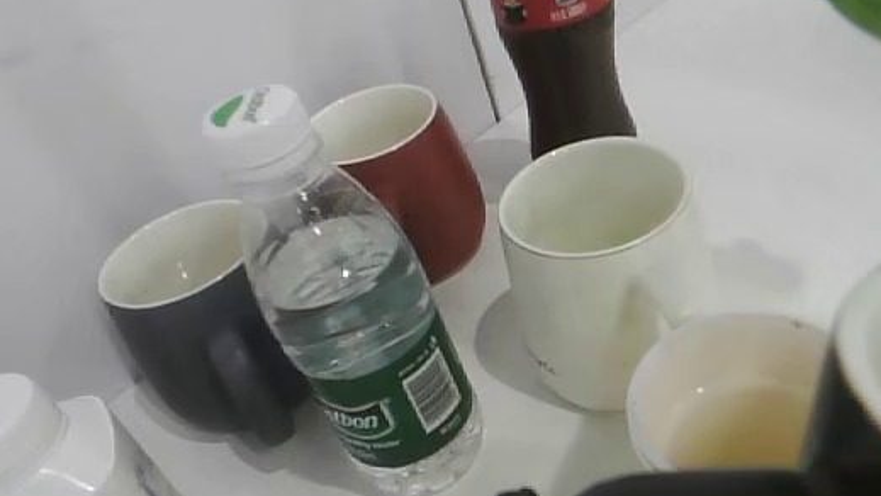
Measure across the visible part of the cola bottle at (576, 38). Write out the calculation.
Actual size ≈ 5.3 cm
Endpoints: (510, 53), (613, 30)
Apparent size = √((613 − 510)² + (53 − 30)²) = 106 px
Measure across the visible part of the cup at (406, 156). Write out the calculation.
Actual size ≈ 10.9 cm
Endpoints: (355, 93), (479, 246)
Apparent size = √((479 − 355)² + (246 − 93)²) = 197 px
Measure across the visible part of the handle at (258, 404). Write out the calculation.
Actual size ≈ 5.2 cm
Endpoints: (216, 339), (282, 442)
Apparent size = √((282 − 216)² + (442 − 339)²) = 122 px
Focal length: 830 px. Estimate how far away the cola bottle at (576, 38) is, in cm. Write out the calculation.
Distance from the camera = focal length × actual size ÷ apparent size = 830 × 5.3 ÷ 106 = 41.5 cm
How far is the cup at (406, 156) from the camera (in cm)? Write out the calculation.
Distance from the camera = focal length × actual size ÷ apparent size = 830 × 10.9 ÷ 197 = 45.9 cm
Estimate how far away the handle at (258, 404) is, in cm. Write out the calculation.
Distance from the camera = focal length × actual size ÷ apparent size = 830 × 5.2 ÷ 122 = 35.4 cm
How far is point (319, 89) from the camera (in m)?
0.48
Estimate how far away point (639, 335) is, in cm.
32.9
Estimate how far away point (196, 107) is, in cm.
43.4
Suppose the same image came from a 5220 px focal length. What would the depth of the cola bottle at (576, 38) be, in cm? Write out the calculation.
Distance from the camera = focal length × actual size ÷ apparent size = 5220 × 5.3 ÷ 106 = 261.0 cm
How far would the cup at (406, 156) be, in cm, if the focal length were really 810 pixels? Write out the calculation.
Distance from the camera = focal length × actual size ÷ apparent size = 810 × 10.9 ÷ 197 = 44.8 cm
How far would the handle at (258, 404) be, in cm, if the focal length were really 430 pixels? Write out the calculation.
Distance from the camera = focal length × actual size ÷ apparent size = 430 × 5.2 ÷ 122 = 18.3 cm
